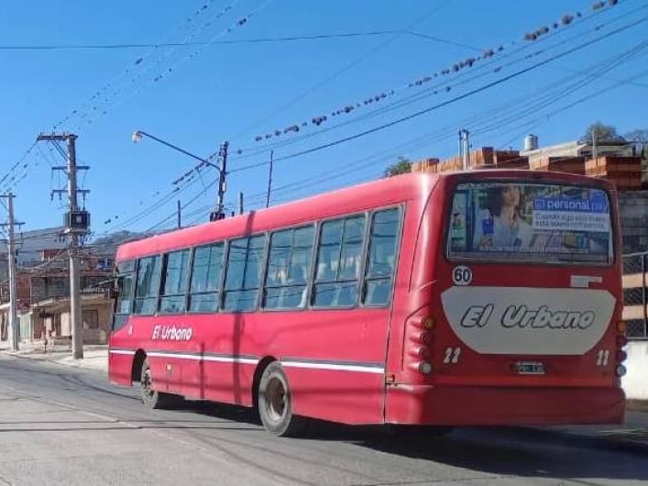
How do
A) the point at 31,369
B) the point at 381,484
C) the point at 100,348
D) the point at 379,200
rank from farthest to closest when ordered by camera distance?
the point at 100,348, the point at 31,369, the point at 379,200, the point at 381,484

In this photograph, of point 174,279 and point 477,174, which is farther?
point 174,279

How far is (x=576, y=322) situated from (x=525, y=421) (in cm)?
121

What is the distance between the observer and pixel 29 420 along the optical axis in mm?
14002

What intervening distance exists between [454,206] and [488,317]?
3.93 ft

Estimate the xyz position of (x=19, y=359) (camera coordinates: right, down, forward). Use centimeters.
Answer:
(-1660, 638, 4612)

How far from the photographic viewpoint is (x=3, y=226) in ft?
194

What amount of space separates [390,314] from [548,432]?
3.81m

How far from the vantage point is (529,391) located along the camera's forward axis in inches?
342

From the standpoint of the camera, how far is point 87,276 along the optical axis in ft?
244

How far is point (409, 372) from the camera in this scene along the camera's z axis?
28.2 feet

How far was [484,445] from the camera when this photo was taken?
1087 cm

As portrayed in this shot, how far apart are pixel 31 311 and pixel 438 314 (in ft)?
231

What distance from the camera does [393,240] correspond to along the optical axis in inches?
365

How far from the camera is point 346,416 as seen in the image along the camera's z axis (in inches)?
376

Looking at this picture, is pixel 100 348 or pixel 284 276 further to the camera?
pixel 100 348

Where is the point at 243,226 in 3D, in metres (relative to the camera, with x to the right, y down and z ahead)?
(-1.20, -0.24, 12.62)

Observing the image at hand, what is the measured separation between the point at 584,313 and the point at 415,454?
264 cm

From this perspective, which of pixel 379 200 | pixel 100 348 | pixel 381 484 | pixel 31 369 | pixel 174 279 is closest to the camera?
pixel 381 484

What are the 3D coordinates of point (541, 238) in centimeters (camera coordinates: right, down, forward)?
(231, -4, 903)

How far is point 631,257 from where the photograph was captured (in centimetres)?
1398

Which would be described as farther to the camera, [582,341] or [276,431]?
[276,431]

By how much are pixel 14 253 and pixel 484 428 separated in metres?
50.5
